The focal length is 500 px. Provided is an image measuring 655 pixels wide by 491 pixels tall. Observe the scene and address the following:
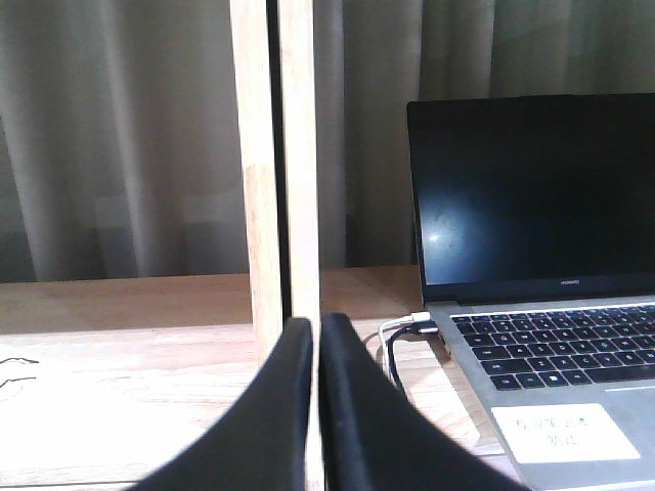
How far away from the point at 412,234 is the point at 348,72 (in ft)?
0.74

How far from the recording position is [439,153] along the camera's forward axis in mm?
516

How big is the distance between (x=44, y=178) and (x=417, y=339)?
48.0 centimetres

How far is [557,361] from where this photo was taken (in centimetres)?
40.8

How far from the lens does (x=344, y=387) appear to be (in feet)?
0.28

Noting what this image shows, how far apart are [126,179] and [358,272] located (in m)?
0.31

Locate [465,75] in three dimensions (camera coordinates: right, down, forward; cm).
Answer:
(17.8, -18.1, 61.3)

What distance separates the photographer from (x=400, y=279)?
596 millimetres

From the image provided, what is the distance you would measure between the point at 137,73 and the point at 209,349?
344 mm

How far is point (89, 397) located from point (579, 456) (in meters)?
0.35

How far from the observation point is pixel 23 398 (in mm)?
402

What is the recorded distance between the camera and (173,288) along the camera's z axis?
591 mm

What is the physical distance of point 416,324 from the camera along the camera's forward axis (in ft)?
1.54

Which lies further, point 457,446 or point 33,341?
point 33,341

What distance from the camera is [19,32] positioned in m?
0.57

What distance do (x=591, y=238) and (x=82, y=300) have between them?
54.8cm

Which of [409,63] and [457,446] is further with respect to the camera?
[409,63]

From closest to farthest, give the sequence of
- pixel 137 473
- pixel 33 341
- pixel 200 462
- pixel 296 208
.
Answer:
pixel 200 462
pixel 296 208
pixel 137 473
pixel 33 341

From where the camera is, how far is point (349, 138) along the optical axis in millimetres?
634

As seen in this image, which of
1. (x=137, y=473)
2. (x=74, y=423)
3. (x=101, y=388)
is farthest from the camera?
(x=101, y=388)

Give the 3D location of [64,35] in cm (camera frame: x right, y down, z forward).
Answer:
(-28.9, -21.8, 58.4)

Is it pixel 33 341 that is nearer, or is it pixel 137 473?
pixel 137 473

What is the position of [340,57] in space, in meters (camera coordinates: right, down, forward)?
(0.027, -0.197, 0.596)
